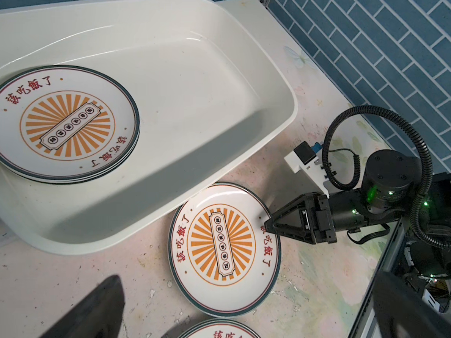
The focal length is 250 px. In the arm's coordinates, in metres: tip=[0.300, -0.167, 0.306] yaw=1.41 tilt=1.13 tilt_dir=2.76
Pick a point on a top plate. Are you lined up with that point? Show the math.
Top plate: at (60, 121)
Spot straight below the gripper: (143, 321)
Error right in the image ≈ -0.160 m
Error up in the image ≈ 0.215 m
Image right, in the arm's axes = (cos(yaw), sin(yaw)) = (cos(1.41), sin(1.41)) = (0.160, 0.987)
Image up, in the arm's axes = (-sin(yaw), cos(yaw)) = (-0.987, 0.160)
Move = error right × image right + error up × image up = -0.160 × (0.160, 0.987) + 0.215 × (-0.987, 0.160) = (-0.238, -0.124) m
Target = tip + move = (0.300, -0.167) + (-0.238, -0.124) = (0.062, -0.291) m
Length of the move = √((-0.238)² + (-0.124)²) = 0.268 m
Lined up (within 0.02 m)? 0.268 ≥ 0.02, so no
